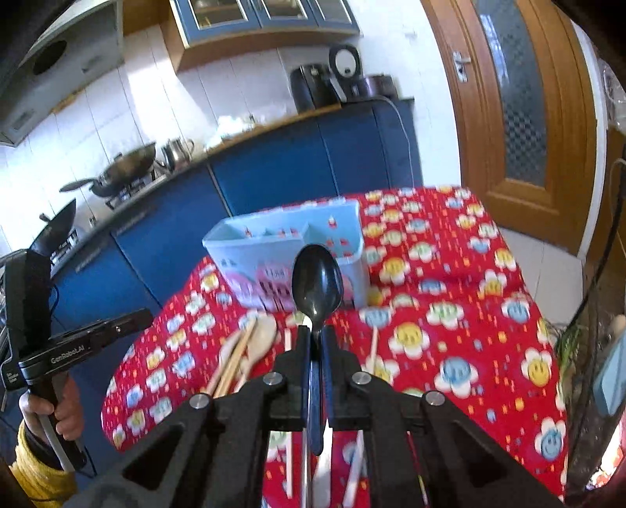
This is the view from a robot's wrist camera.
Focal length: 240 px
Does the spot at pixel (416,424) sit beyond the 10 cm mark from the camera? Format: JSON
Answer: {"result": false}
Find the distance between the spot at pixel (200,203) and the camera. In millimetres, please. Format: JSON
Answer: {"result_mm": 691}
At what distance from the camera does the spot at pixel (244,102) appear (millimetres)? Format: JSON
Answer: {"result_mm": 1054}
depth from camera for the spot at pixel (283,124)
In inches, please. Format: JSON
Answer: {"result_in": 28.7}
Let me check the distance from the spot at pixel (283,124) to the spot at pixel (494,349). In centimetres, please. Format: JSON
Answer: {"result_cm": 86.0}
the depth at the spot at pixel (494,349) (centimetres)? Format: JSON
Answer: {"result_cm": 17.1}
